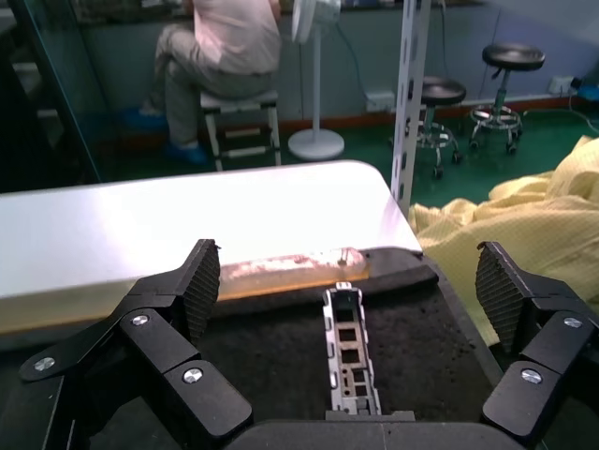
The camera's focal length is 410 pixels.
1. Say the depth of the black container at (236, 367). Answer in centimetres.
Around 32.9 cm.
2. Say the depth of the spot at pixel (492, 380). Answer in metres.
Depth: 0.310 m.
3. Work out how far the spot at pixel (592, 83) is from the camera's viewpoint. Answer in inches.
Its depth is about 105.9 in.
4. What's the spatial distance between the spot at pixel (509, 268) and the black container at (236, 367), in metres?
Close to 0.255 m.
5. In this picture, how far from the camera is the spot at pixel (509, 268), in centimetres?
Approximately 12.6 cm.
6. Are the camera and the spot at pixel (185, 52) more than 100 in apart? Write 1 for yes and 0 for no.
0
